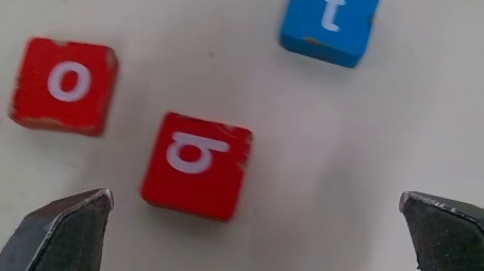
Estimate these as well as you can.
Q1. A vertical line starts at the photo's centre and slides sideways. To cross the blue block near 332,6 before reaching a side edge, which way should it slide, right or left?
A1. Right

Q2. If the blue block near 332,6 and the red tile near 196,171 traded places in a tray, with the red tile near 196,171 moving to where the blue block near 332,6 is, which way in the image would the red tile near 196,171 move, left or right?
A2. Right

